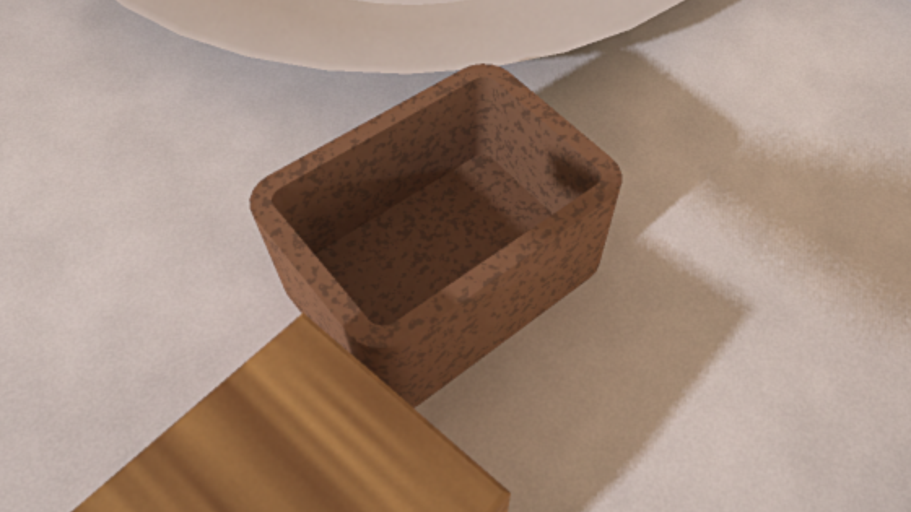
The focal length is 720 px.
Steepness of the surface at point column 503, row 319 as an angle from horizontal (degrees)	90
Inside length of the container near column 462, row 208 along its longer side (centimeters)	6.2
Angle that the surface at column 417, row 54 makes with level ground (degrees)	22
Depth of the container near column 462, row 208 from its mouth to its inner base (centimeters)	2.8
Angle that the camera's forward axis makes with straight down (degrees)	34
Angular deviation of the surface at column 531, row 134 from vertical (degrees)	0
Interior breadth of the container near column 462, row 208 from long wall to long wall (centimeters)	4.3
